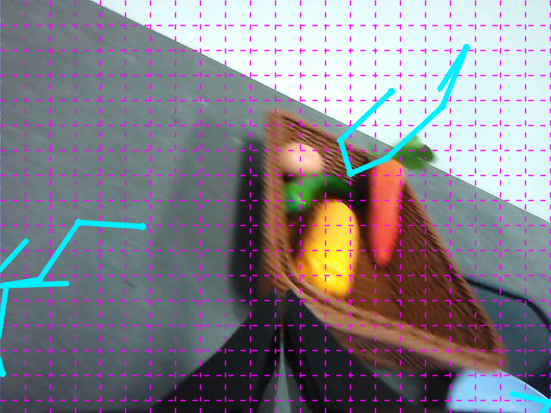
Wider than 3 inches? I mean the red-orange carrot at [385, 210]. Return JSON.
{"answer": false}
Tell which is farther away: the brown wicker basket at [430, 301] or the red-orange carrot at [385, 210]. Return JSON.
{"answer": "red-orange carrot"}
